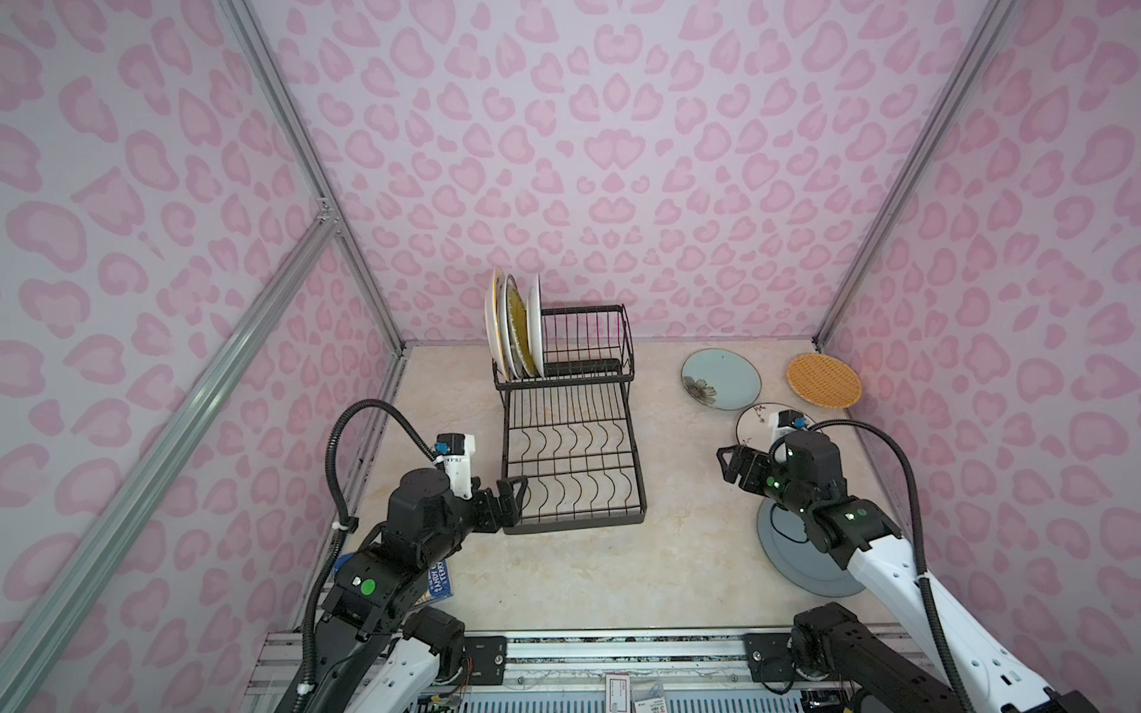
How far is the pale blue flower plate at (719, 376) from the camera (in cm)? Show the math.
Real span ≈ 20.1 cm
Opposite edges: (680, 366), (758, 386)
Span in pixels = sqrt((758 - 680)^2 + (386 - 366)^2) = 81 px
Focal length ≈ 440 px
Depth = focal length * real span / span in pixels = 440 * 20.1 / 81 = 109.2 cm
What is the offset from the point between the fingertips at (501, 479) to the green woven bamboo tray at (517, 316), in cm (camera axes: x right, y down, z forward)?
1.7, -27.1, 6.0
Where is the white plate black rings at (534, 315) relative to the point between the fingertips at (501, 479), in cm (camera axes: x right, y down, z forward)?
4.5, -27.5, 6.5
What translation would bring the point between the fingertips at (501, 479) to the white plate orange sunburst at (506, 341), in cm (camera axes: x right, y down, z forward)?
0.0, -22.7, 4.2
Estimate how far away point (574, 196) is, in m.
0.958
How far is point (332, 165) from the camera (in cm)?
88.8
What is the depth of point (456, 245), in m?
1.039
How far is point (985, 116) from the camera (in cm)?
75.7
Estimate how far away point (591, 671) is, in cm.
74.3
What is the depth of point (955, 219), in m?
0.825
